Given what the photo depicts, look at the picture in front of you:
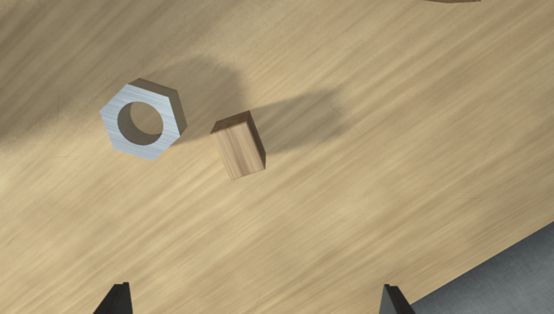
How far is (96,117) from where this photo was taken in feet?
0.733

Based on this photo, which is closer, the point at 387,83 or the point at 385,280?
the point at 387,83

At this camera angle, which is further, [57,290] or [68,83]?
[57,290]

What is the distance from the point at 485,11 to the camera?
206 millimetres

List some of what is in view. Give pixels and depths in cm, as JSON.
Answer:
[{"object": "nut", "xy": [127, 129], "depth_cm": 21.5}, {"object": "block", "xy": [239, 145], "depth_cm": 20.3}]

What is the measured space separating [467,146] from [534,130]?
4.1 cm

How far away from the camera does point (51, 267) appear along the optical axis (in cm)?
26.1

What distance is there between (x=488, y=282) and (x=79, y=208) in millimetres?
641

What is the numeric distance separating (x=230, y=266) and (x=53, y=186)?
0.127 m

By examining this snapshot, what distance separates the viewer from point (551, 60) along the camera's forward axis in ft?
0.708

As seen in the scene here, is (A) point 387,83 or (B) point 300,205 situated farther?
(B) point 300,205

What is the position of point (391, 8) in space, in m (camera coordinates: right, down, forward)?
(0.062, -0.081, 0.204)

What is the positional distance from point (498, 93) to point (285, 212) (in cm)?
14.9

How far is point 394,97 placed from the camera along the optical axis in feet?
0.729

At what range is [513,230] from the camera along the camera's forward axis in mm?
257

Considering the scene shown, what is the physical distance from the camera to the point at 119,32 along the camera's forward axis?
207 mm

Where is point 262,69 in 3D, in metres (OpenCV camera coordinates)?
(-0.008, -0.050, 0.215)

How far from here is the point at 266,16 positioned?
0.205 meters
